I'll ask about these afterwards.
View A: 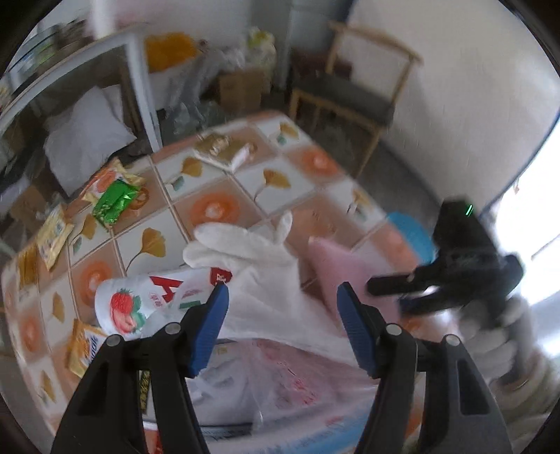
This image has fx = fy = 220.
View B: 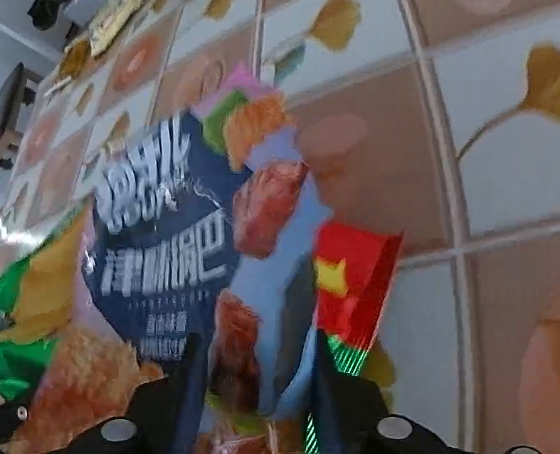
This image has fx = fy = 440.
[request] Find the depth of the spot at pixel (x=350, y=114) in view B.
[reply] ~192 millimetres
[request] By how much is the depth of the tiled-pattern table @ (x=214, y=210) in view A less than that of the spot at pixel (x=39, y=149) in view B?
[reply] 170 millimetres
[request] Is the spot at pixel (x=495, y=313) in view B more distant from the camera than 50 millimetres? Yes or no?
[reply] Yes
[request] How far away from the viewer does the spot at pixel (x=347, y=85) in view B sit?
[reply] ~201 millimetres
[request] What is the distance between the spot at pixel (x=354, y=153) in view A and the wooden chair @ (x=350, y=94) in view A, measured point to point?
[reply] ~465 millimetres
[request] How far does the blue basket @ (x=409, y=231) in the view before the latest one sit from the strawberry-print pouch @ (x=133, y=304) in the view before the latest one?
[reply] ~784 millimetres
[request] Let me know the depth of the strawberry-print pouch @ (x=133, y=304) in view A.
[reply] ~153 millimetres
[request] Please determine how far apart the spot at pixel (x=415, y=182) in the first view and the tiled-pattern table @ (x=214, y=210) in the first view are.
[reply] ~1287 millimetres
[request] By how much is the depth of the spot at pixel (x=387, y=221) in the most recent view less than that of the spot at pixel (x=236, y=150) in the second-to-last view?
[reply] 148 millimetres
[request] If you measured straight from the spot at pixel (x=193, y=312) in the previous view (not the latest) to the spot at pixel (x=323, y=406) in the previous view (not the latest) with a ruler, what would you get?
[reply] ~185 millimetres
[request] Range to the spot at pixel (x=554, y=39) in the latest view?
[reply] ~143 millimetres
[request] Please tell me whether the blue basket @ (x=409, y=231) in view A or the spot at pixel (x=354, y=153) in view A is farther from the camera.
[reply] The spot at pixel (x=354, y=153) in view A
